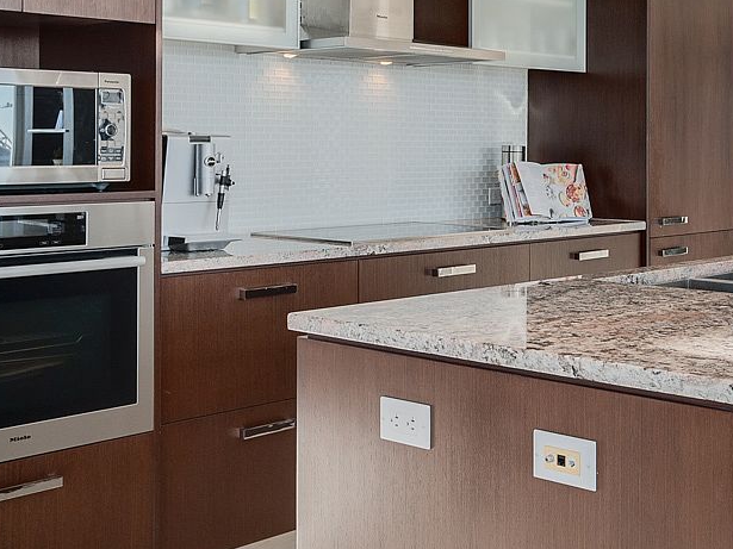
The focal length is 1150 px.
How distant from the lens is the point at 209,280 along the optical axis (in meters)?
3.42

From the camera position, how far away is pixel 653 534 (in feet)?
5.61

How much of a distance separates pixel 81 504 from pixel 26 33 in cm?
136

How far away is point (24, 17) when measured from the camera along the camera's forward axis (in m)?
3.14

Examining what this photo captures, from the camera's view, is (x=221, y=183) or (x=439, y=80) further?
(x=439, y=80)

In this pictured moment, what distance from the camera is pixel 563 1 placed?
4820 millimetres

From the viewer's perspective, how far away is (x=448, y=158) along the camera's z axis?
489 centimetres

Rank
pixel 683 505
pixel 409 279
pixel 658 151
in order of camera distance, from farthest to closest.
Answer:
1. pixel 658 151
2. pixel 409 279
3. pixel 683 505

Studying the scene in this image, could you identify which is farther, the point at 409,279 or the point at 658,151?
the point at 658,151

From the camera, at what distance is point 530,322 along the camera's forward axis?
2.12 metres

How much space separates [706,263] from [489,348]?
1400 millimetres

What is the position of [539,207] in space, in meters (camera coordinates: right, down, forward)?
(0.71, -0.27, 4.67)

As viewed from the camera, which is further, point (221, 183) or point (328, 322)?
point (221, 183)

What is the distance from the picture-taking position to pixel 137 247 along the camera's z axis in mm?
3230

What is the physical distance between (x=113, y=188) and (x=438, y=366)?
60.8 inches

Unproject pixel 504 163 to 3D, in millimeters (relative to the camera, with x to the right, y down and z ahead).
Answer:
(590, -472, 4874)

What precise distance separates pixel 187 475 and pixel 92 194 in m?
0.87

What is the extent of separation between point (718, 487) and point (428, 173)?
3.30 metres

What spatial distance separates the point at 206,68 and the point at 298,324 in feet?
6.51

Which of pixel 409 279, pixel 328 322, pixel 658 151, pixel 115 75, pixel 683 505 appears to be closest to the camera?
pixel 683 505

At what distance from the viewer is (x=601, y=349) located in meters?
1.83

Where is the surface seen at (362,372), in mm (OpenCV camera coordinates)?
(-2, 176, 2166)

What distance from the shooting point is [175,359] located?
11.1 feet
